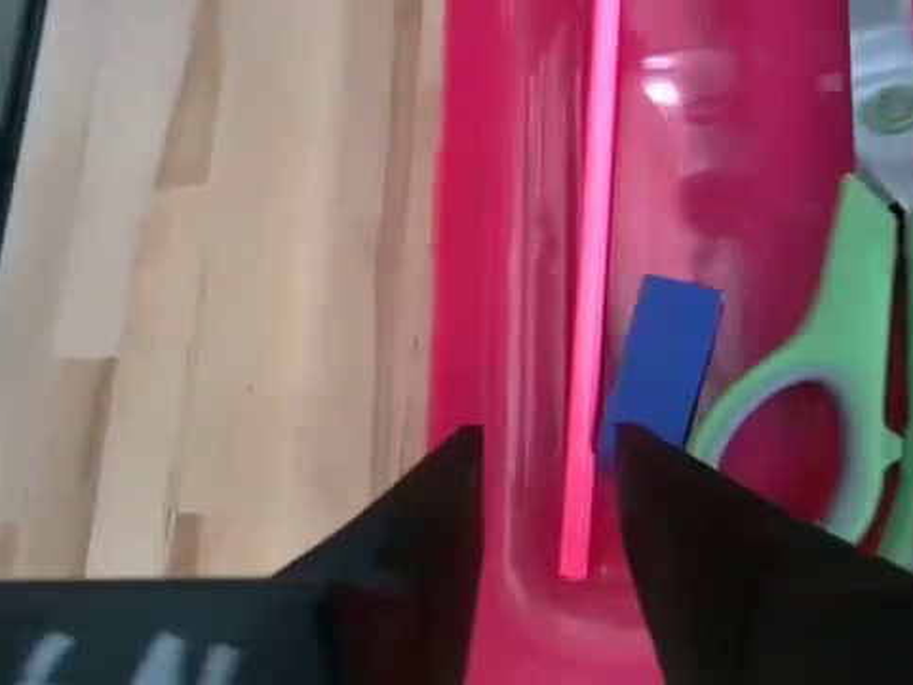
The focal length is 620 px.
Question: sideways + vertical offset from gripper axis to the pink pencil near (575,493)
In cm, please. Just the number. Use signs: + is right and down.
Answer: (0.9, 3.2)

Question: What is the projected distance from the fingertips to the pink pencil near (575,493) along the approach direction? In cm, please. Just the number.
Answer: 3.2

